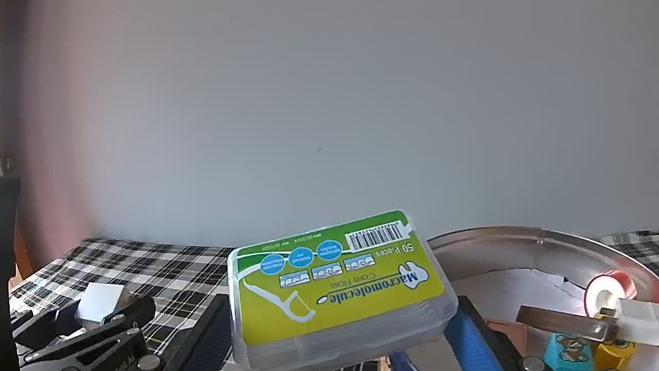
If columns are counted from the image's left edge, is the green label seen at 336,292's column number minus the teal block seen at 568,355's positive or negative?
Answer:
Negative.
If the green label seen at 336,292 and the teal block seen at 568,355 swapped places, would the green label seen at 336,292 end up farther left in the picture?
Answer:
No.
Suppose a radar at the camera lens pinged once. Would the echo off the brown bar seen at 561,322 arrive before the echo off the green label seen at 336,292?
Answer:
No.
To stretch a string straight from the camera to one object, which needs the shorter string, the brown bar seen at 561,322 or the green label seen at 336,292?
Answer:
The green label.
